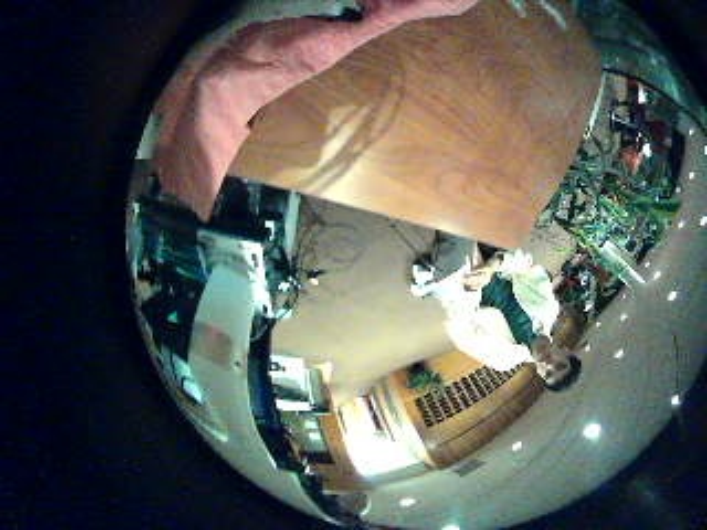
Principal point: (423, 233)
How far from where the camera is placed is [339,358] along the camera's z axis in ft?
6.465

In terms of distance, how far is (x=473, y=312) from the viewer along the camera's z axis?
652 mm

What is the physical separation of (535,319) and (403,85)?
882 millimetres

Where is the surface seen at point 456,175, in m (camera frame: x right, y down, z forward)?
(0.038, -0.068, 0.187)

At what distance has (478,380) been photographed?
3.582m

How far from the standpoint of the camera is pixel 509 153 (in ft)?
0.649

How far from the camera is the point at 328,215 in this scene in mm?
865

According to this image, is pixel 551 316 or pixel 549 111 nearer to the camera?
pixel 549 111

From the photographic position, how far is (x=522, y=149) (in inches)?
7.93

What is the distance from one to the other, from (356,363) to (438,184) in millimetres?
3340

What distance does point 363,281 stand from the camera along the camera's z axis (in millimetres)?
1267

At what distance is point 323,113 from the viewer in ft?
0.337

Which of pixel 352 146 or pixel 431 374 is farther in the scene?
pixel 431 374

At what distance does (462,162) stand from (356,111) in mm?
123

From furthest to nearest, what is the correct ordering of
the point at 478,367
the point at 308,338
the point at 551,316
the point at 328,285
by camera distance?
1. the point at 478,367
2. the point at 308,338
3. the point at 328,285
4. the point at 551,316

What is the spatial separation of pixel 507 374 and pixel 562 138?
621.6 centimetres

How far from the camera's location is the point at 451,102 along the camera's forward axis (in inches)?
5.36

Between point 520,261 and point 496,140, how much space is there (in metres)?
0.705

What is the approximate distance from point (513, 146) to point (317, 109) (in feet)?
0.758

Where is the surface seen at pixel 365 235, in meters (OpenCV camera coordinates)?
(-0.378, 0.012, 1.038)

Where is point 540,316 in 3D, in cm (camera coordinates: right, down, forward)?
(53.2, 38.3, 60.9)

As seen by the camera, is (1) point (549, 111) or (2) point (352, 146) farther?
(1) point (549, 111)

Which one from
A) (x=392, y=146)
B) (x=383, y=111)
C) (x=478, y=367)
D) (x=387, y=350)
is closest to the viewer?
(x=383, y=111)
